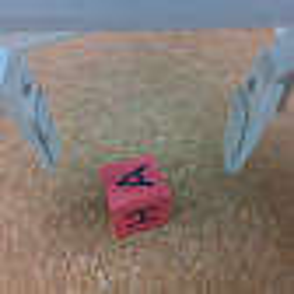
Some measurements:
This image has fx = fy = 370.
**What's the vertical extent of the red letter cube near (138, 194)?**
36 mm

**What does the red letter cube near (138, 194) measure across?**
33 mm

